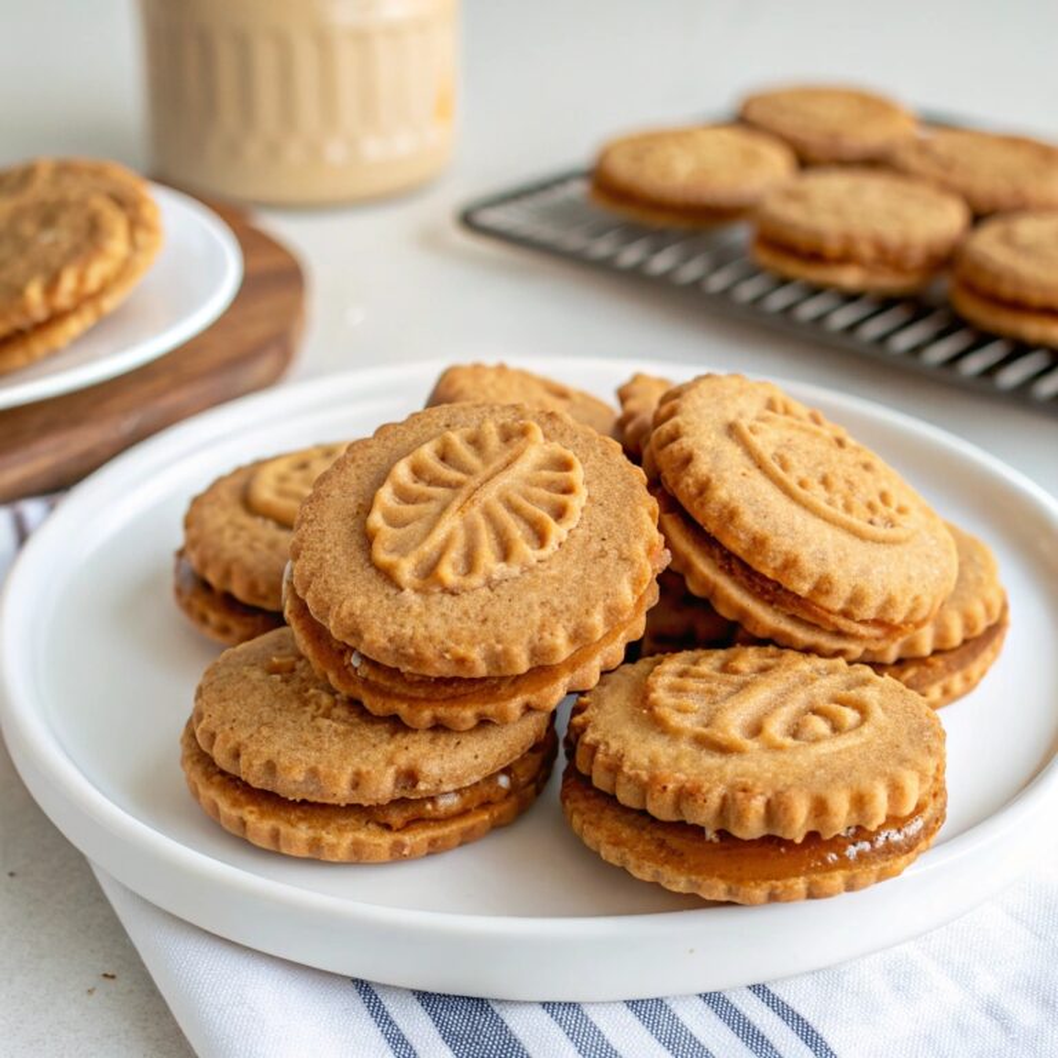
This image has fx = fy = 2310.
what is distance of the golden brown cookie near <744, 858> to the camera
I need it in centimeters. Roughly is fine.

37 centimeters

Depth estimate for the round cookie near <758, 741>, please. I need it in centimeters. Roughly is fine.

38 centimeters

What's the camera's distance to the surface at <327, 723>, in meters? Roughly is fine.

0.39 meters

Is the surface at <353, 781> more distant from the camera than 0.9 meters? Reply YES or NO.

NO

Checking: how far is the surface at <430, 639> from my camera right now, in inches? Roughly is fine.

15 inches

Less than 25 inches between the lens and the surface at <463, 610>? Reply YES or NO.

YES

